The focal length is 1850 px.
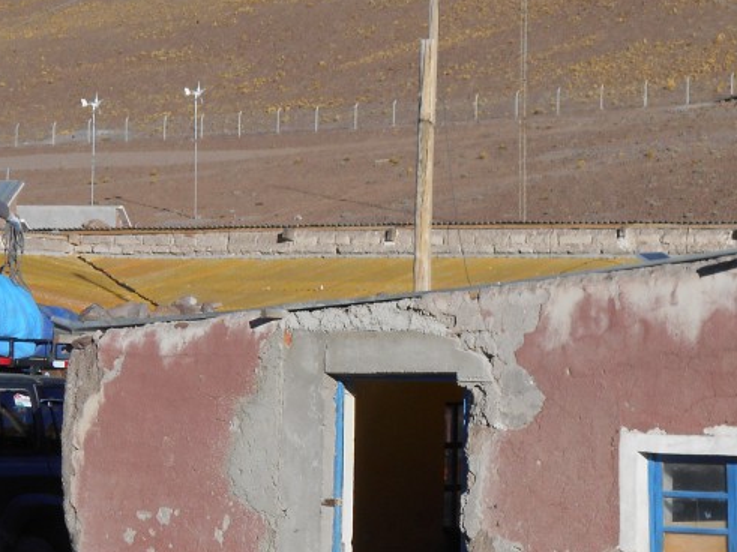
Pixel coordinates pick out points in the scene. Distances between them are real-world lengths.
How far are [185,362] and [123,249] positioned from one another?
21790mm

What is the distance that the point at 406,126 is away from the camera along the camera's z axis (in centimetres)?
7575

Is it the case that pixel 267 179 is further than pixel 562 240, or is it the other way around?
pixel 267 179

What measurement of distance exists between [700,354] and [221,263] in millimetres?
20817

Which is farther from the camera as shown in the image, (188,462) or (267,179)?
(267,179)

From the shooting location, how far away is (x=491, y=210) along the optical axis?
59.0 m

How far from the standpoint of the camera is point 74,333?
12.6 m

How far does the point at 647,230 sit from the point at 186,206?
36594 mm

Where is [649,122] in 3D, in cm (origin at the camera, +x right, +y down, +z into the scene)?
(1038, -568, 6779)

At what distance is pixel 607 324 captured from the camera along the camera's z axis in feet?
36.5

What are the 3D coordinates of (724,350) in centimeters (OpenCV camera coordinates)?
(211, 44, 1091)

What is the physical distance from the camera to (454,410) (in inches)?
627

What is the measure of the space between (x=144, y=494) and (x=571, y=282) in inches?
129

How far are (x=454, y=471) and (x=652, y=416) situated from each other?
5.05m

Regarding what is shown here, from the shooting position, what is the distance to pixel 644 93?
74.1 m

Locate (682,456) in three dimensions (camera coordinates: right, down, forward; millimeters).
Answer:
(1872, 1079, 11001)

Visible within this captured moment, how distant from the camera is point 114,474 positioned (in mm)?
12495

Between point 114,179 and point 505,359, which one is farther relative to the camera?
point 114,179

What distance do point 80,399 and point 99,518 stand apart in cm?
81

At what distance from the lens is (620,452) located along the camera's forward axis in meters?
11.1

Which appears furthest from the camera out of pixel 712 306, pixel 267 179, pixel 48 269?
pixel 267 179

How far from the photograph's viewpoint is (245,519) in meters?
12.1

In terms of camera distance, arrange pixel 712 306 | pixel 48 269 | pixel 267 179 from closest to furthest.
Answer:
pixel 712 306
pixel 48 269
pixel 267 179
